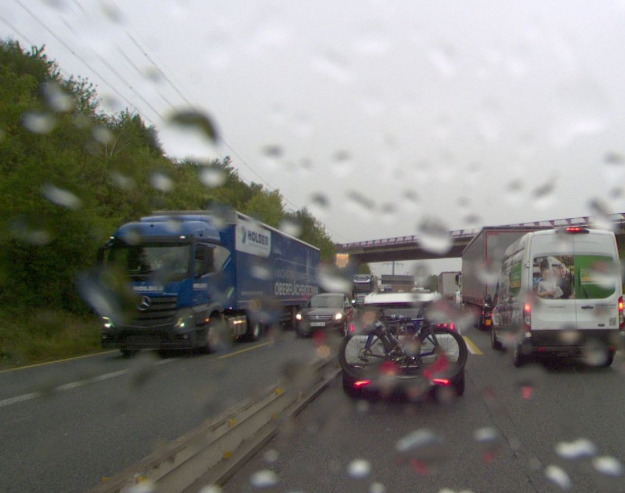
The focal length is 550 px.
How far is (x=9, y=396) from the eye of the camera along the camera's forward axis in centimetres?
964

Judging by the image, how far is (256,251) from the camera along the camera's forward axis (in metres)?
19.2

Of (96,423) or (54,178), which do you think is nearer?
(96,423)

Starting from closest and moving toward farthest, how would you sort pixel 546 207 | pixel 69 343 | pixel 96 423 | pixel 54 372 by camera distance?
pixel 96 423, pixel 54 372, pixel 69 343, pixel 546 207

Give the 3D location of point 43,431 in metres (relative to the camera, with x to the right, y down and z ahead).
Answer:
(-2.96, 2.14, 7.02)

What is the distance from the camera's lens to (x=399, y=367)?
22.6ft

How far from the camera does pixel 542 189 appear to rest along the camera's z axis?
1875 cm

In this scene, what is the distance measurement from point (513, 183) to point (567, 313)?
411 inches

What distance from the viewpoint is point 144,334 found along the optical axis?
51.4 ft

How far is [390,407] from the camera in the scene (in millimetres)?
6692

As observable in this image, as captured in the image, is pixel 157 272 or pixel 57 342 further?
pixel 57 342

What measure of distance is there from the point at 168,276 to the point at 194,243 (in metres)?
1.12

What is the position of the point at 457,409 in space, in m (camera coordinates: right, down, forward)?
(1.86, 2.02, 6.56)

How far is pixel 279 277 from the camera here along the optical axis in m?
21.9

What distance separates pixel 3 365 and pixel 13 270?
712cm

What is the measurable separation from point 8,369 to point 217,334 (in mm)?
4623

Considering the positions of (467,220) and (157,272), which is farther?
(467,220)

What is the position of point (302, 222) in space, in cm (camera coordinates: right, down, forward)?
(-28, -252, 6419)

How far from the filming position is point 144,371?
478 inches

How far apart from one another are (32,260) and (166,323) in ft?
28.9

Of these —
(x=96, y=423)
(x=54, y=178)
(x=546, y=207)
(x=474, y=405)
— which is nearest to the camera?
(x=474, y=405)

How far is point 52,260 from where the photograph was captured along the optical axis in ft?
71.2

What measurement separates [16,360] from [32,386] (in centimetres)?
445
